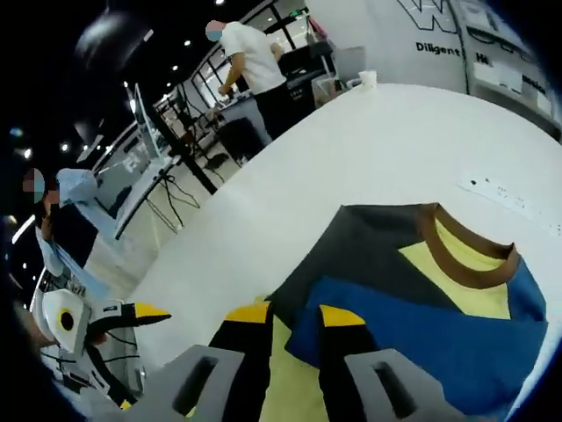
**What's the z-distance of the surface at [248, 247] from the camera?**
Estimated at 26.9 cm.

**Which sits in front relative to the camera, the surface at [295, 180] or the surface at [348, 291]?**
Should be the surface at [348, 291].

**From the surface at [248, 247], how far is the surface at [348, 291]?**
My estimate is 16.1 cm.

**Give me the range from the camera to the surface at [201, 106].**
452.9 cm.

